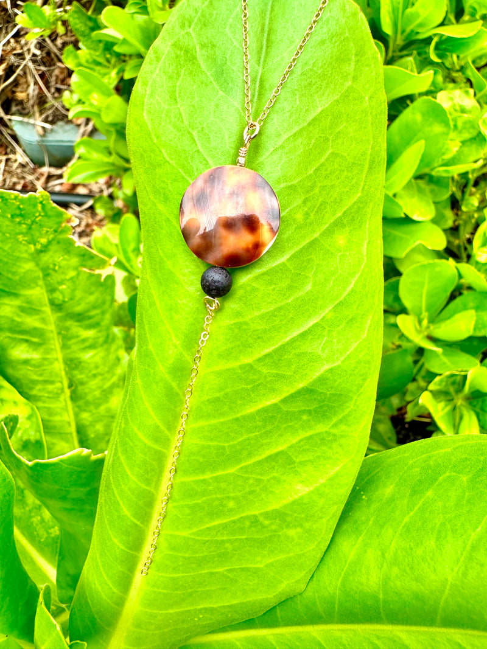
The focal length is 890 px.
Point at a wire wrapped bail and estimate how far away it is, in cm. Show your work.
Location: (246, 142)
Edges: (238, 166), (254, 122)
Apparent size = √((254 - 238)² + (166 - 122)²) = 47 px
Real size ≈ 1.2 cm
Distance = focal length · real size / apparent size = 890 · 1.2 / 47 = 22.7 cm
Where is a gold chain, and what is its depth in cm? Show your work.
Location: (182, 430)
Edges: (145, 574), (213, 298)
Apparent size = √((213 - 145)² + (574 - 298)²) = 284 px
Real size ≈ 7.4 cm
Distance = focal length · real size / apparent size = 890 · 7.4 / 284 = 23.2 cm
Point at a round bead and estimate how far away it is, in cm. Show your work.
Location: (230, 216)
Edges: (213, 263), (245, 168)
Apparent size = √((245 - 213)² + (263 - 168)²) = 100 px
Real size ≈ 2.5 cm
Distance = focal length · real size / apparent size = 890 · 2.5 / 100 = 22.2 cm
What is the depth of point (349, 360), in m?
0.23
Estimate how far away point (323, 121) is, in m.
0.22
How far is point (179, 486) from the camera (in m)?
0.24
